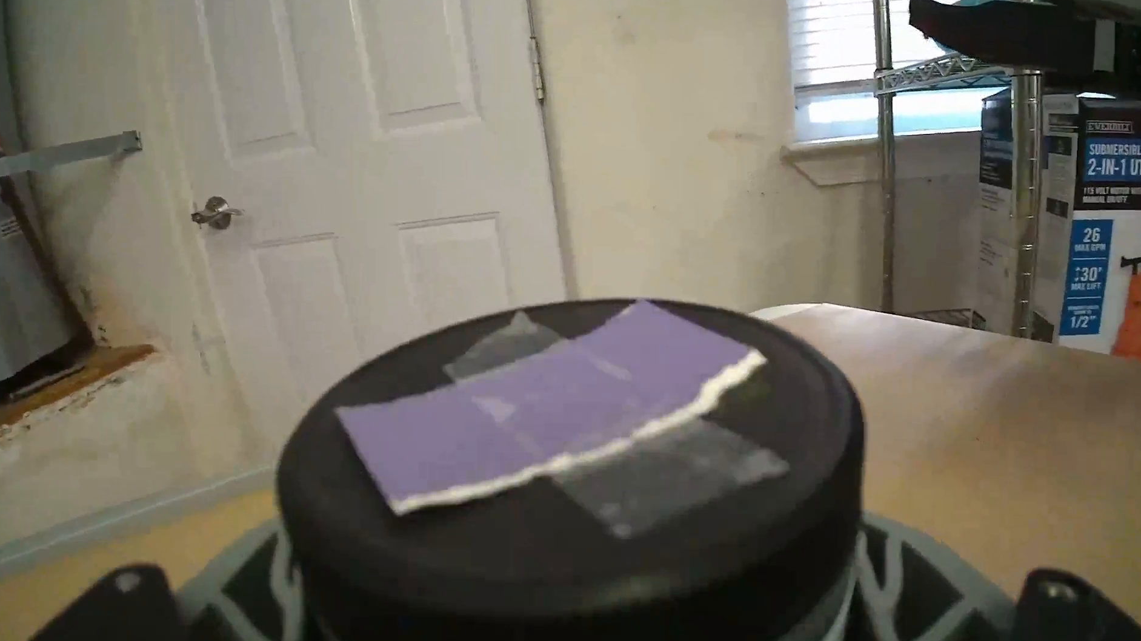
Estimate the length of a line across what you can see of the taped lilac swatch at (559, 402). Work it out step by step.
Actual size ~ 5.1 cm
Endpoints: (368, 472), (734, 339)
Apparent size = sqrt((734 - 368)**2 + (472 - 339)**2) = 389 px
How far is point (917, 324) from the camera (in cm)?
38.0
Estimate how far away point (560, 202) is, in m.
1.059
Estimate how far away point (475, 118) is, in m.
1.055
